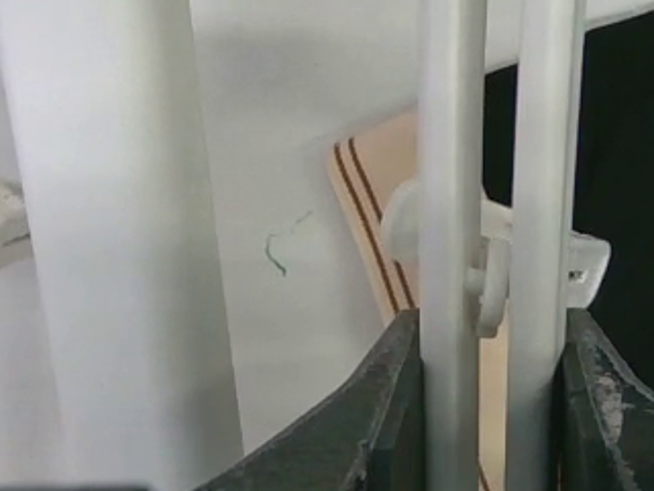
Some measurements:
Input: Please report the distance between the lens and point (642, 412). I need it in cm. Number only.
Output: 9.2
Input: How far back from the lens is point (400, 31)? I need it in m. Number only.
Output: 0.220
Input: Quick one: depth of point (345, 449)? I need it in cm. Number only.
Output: 8.8
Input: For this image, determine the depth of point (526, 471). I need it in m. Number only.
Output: 0.114
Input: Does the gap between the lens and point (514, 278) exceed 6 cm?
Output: yes
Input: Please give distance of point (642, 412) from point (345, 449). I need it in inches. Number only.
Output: 1.3
